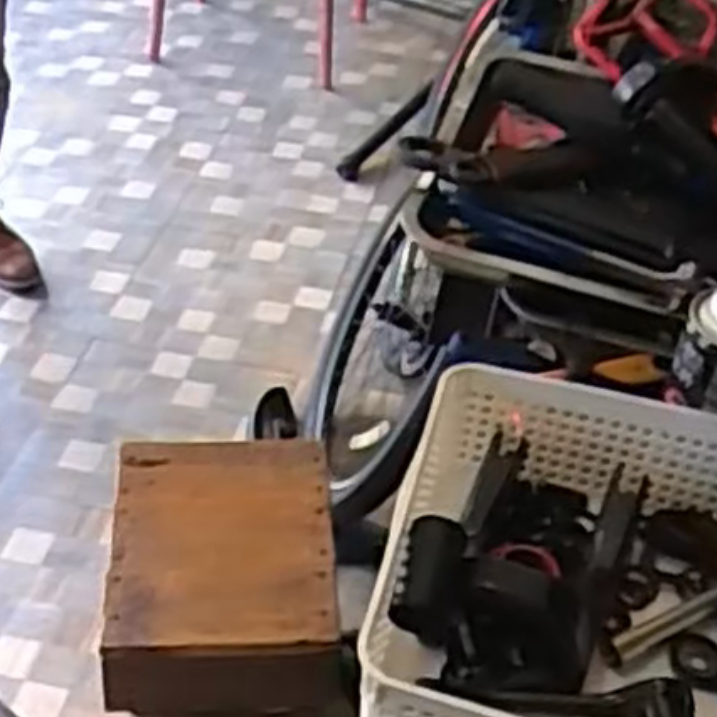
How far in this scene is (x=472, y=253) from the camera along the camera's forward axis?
87.2cm

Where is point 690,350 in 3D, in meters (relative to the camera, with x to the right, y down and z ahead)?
(0.197, -0.005, 0.717)

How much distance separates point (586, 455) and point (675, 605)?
0.106 m

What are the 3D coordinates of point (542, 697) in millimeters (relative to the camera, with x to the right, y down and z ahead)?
(95, 175, 625)

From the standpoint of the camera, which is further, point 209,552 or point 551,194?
point 209,552

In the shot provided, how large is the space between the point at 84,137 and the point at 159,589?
1726 millimetres

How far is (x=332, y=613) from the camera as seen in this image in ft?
4.260

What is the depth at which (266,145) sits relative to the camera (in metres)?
2.775

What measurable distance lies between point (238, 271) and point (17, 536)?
0.809 metres

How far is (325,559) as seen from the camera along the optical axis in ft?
4.442

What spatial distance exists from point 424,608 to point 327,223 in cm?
203.7

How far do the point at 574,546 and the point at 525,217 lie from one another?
260mm

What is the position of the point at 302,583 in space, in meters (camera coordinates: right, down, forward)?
(-0.062, 0.247, 1.324)

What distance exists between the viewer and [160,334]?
7.434 feet

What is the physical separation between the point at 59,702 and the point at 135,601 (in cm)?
46.0

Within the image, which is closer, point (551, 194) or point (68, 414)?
point (551, 194)

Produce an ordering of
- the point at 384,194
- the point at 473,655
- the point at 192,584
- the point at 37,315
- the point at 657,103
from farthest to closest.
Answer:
the point at 384,194 > the point at 37,315 > the point at 192,584 > the point at 657,103 > the point at 473,655

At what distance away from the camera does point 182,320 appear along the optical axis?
7.506ft

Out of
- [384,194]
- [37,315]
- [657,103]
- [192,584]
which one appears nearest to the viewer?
[657,103]

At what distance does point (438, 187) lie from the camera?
0.893 meters

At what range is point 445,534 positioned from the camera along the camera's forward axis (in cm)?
65.0

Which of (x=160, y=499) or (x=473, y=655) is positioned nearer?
(x=473, y=655)

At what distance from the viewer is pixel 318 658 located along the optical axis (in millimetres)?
1279
